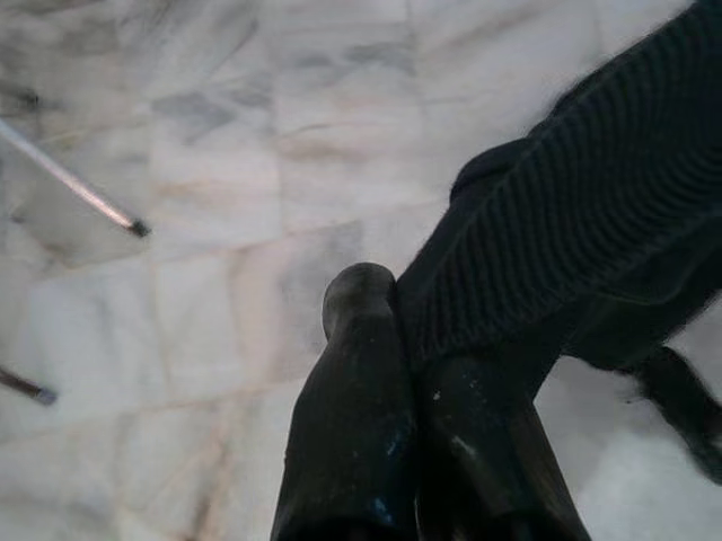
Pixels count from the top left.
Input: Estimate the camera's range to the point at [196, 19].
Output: About 36.4 in.
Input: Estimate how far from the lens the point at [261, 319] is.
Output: Roughly 30.0 in from the viewpoint.
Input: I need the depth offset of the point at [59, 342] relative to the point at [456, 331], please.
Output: The point at [59, 342] sits 29.8 in further back.
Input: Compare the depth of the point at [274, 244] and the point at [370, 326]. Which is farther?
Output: The more distant is the point at [274, 244].
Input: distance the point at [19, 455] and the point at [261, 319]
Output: I get 20.0 in.
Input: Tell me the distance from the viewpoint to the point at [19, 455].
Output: Roughly 31.7 in from the viewpoint.
